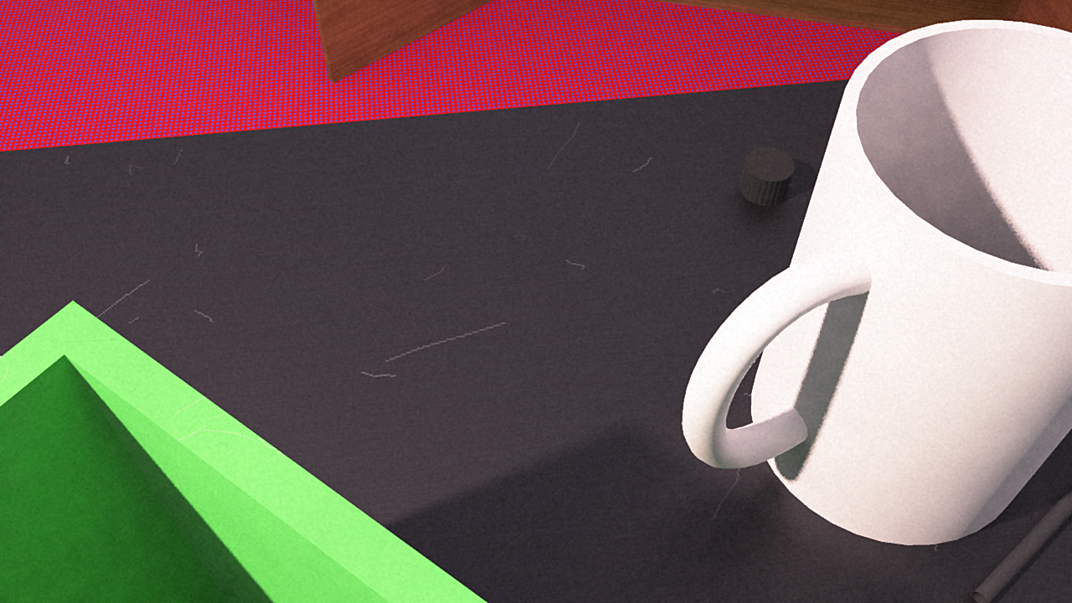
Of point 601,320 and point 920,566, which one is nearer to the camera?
point 920,566

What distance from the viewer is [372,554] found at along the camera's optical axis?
0.455 feet

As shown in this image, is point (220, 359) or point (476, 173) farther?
point (476, 173)

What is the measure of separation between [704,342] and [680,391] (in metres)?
0.020

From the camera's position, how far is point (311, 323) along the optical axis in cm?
31.2

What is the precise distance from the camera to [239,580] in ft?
0.679

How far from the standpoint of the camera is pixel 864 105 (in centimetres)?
22.7

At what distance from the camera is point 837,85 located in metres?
0.380

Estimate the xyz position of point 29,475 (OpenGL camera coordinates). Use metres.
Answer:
(-0.084, -0.029, -0.166)

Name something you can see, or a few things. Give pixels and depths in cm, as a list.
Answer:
- mug (924,311): 19.9 cm

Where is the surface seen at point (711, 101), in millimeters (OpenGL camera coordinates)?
(65, 74, -374)

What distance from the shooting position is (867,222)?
0.655 feet

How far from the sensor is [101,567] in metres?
0.194

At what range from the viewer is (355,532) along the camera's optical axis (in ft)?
0.462

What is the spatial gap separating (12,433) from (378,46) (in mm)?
1701

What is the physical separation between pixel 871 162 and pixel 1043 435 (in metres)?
0.076

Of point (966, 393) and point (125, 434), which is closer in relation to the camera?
point (125, 434)

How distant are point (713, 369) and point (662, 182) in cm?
15.0
